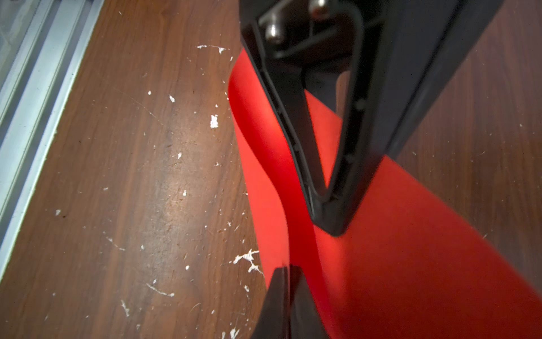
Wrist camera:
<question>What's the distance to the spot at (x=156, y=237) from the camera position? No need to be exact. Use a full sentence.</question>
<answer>The spot at (x=156, y=237) is at a depth of 18 cm.</answer>
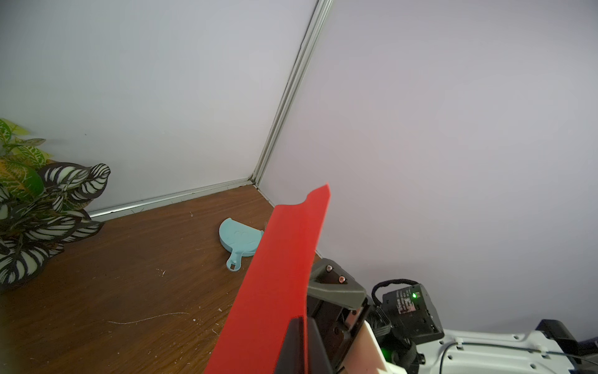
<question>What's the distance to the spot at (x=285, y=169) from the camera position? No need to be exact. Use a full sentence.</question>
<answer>The spot at (x=285, y=169) is at a depth of 83 cm.</answer>
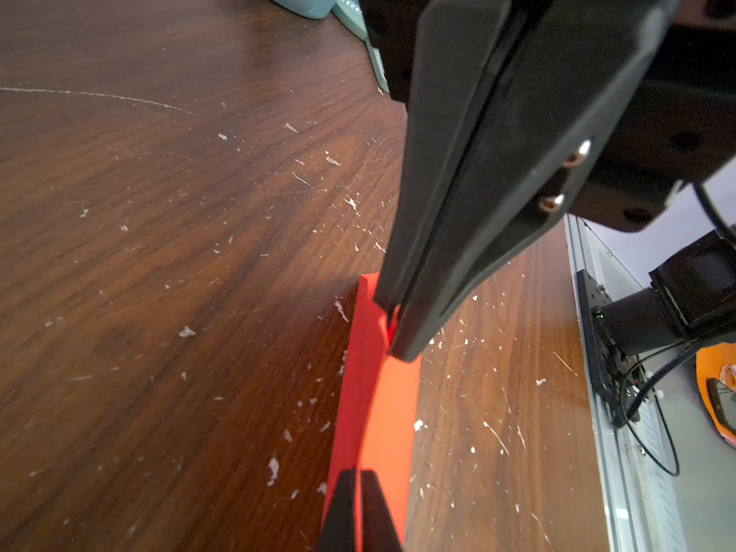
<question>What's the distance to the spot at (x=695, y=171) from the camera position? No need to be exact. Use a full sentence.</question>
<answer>The spot at (x=695, y=171) is at a depth of 8 cm.</answer>
